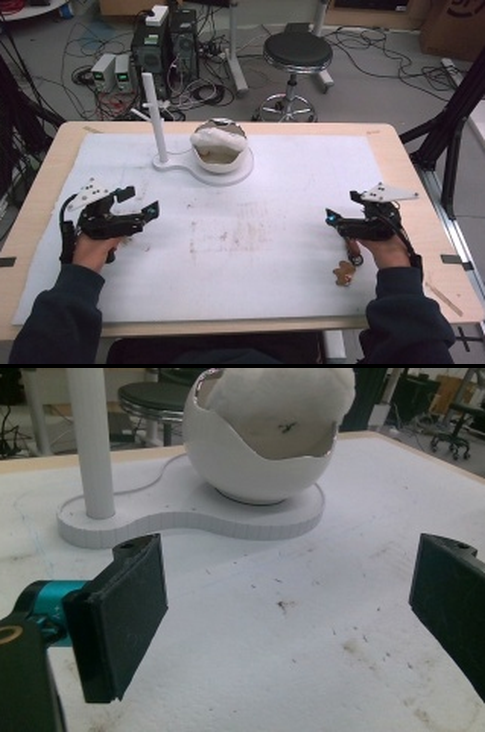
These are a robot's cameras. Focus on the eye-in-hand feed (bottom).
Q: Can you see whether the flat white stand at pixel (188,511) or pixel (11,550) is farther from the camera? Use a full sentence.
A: Of the flat white stand at pixel (188,511) and pixel (11,550), the one farther from the camera is the flat white stand at pixel (188,511).
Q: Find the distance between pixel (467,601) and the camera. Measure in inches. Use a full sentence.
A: The camera sees pixel (467,601) at a depth of 3.0 in.
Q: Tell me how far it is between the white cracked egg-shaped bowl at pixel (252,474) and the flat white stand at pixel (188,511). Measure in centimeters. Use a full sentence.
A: Taking depth into account, the white cracked egg-shaped bowl at pixel (252,474) and the flat white stand at pixel (188,511) are 6.2 cm apart.
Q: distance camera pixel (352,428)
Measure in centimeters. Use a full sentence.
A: From the viewpoint of this photo, pixel (352,428) is 154.8 cm away.
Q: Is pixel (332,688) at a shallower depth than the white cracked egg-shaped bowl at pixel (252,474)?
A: yep
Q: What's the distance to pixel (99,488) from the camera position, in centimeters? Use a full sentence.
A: Along the camera's viewing axis, pixel (99,488) is 23.9 cm out.
